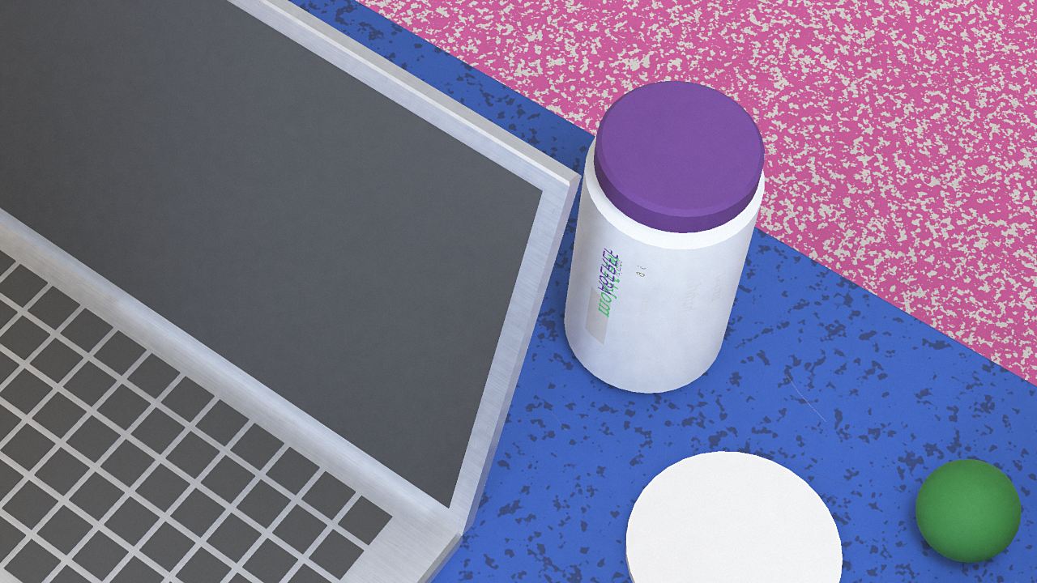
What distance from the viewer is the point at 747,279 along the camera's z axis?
2.846 feet

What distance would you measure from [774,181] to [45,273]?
119.8 centimetres

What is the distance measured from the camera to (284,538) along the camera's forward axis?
0.772m

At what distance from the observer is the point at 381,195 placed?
0.701m

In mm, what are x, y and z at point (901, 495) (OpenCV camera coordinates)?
(164, 87, 812)

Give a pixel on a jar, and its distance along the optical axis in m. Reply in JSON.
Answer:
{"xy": [662, 234], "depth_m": 0.729}

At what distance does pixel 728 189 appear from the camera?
722mm

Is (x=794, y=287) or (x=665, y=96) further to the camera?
(x=794, y=287)

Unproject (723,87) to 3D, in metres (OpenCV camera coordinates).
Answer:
(0.216, -0.215, 1.995)

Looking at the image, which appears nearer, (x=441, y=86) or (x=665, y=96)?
(x=665, y=96)

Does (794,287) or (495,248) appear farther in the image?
(794,287)

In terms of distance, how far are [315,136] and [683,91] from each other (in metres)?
0.148

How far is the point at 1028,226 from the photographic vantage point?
191.9cm

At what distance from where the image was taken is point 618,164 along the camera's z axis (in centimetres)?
72.6

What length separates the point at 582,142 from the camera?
905 mm

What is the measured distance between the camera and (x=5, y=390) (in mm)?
802

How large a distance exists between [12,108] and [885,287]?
121.8 cm

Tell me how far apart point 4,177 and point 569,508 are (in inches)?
11.24
